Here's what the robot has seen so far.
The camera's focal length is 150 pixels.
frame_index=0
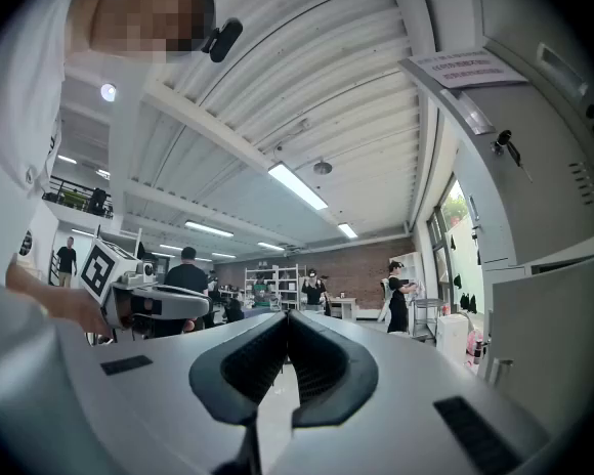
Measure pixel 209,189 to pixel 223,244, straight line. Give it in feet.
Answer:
9.4
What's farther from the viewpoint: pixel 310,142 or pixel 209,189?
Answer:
pixel 209,189
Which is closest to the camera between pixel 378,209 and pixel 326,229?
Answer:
pixel 378,209
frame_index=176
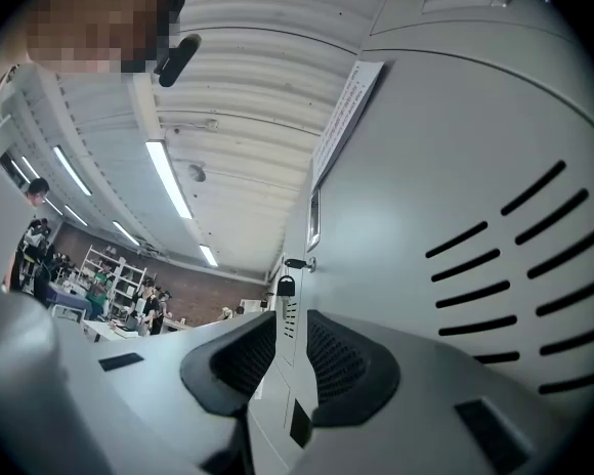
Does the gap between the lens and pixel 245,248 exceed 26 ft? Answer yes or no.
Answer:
No
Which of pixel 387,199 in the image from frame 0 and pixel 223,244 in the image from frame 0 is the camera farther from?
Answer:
pixel 223,244 in the image from frame 0
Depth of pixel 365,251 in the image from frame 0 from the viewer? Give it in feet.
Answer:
15.3
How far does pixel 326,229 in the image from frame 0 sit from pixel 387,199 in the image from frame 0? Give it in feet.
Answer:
6.3
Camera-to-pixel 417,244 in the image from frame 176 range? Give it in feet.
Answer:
0.2
